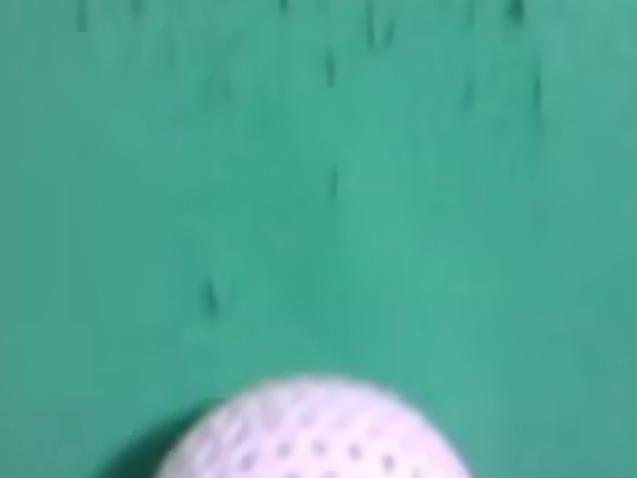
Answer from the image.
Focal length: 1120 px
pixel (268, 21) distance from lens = 14 cm.
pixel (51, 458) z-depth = 15 cm.
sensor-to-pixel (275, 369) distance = 15 cm.
